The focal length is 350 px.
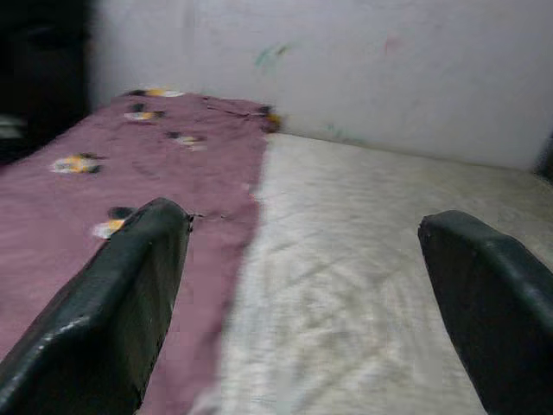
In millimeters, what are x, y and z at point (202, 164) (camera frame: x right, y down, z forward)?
(-213, -118, 1022)

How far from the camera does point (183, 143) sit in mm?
1111

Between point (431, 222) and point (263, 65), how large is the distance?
1.356 m

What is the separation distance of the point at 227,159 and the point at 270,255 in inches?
16.83

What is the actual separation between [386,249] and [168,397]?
57.7cm

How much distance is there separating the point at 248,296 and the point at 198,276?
0.098m

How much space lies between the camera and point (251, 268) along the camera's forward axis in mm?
709

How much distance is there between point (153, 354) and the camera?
8.0 cm

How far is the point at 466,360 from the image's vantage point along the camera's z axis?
0.080 meters

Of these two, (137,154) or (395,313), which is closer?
(395,313)

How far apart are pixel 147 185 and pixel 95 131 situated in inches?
14.27

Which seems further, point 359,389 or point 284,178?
point 284,178

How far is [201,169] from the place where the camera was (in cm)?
100.0

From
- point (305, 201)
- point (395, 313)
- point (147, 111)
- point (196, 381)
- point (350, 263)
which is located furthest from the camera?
point (147, 111)

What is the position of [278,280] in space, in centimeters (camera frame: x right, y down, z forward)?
(0.5, 14.7, 69.0)

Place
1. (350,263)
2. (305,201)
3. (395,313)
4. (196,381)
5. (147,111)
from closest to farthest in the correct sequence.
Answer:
(196,381), (395,313), (350,263), (305,201), (147,111)

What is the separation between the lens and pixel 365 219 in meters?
0.940

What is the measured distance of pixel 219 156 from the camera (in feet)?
3.578

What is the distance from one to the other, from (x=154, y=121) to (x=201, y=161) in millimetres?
310

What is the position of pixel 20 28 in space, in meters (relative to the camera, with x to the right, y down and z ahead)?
(-0.707, -0.491, 0.982)

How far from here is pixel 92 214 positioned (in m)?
0.765

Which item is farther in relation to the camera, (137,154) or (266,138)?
(266,138)

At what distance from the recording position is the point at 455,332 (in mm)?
85
